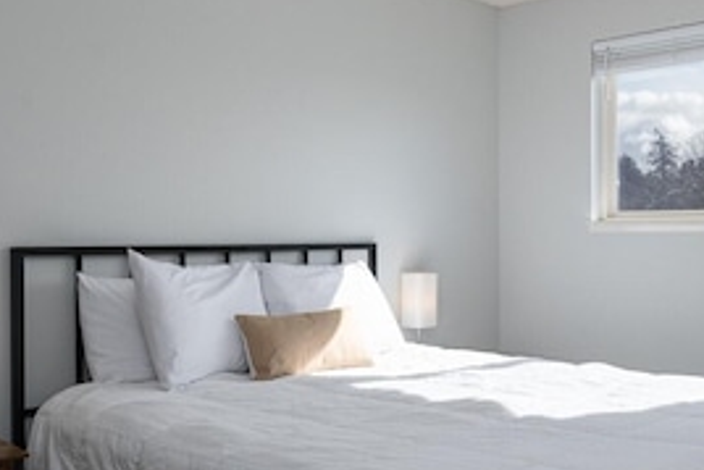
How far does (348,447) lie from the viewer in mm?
2058

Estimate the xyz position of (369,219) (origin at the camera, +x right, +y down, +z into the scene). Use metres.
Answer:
(0.10, -0.07, 4.14)

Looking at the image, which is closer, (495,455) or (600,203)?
(495,455)

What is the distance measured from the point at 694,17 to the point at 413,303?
196 cm

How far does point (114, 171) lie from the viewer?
3.26 metres

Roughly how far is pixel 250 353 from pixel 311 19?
1671mm

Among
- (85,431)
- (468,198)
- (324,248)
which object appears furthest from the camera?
(468,198)

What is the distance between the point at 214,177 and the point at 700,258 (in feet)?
7.49

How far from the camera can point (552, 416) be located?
2.23 metres

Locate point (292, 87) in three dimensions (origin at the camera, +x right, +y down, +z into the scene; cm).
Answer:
(-24, -65, 383)

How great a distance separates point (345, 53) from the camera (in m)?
4.04

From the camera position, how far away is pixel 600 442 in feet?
6.35

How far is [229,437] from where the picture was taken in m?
2.23

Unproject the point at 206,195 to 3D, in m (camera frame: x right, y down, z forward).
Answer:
(-0.57, -0.16, 3.52)

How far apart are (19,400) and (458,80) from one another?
2707 millimetres

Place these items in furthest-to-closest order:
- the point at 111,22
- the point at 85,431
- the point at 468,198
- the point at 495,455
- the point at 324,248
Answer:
the point at 468,198, the point at 324,248, the point at 111,22, the point at 85,431, the point at 495,455

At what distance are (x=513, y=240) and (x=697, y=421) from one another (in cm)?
272

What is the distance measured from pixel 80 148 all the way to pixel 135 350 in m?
0.76

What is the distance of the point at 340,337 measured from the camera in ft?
10.3

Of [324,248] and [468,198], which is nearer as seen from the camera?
[324,248]

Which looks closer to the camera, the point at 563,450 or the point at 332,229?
the point at 563,450

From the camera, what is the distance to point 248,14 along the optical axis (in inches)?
144

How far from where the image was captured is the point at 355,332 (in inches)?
127
